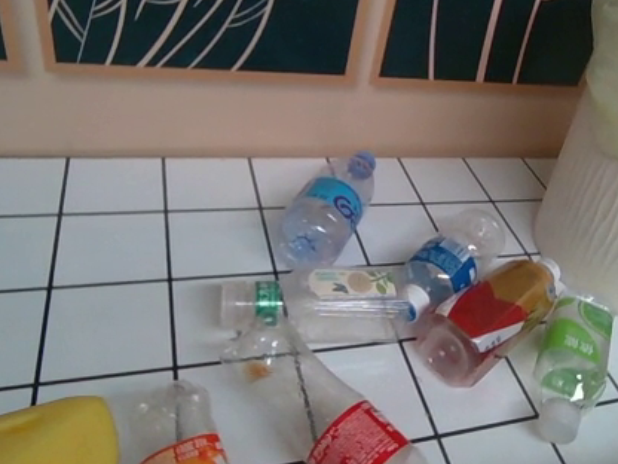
Operator: What's the horizontal offset of the red-labelled bottle from the tool tip in this view?
Robot: Left 2.5 centimeters
Operator: How far to go forward till I'm level with the red-labelled bottle?
Robot: 21.3 centimeters
Operator: Please tell me how far I should go up or down in the gripper's own frame to center on the red-labelled bottle.
Robot: Down 24.8 centimeters
